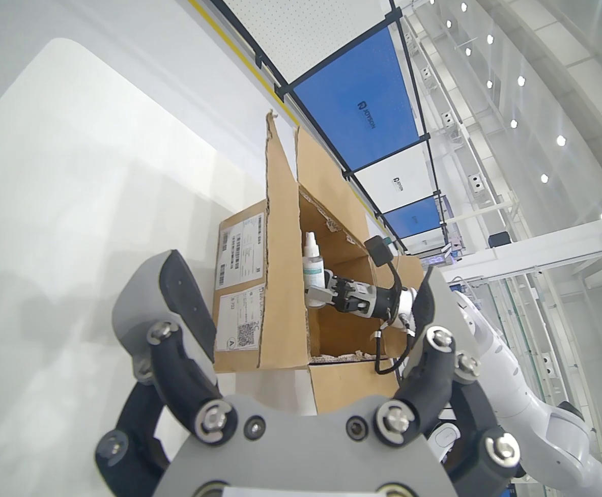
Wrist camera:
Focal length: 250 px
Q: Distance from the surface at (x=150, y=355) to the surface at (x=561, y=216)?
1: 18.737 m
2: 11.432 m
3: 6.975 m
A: 3
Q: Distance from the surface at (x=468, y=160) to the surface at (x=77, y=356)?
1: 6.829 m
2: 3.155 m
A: 1
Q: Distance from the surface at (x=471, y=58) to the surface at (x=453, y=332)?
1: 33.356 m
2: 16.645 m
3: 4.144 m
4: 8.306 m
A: 4
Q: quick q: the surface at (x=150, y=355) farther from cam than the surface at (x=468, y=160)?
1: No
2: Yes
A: 1
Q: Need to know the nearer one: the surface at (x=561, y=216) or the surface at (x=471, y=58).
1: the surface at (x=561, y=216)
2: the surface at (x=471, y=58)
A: 1
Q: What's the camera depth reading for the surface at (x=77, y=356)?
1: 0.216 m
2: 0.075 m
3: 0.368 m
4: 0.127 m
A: 1
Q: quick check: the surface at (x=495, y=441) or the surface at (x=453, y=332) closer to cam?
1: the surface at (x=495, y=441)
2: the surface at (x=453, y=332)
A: 1
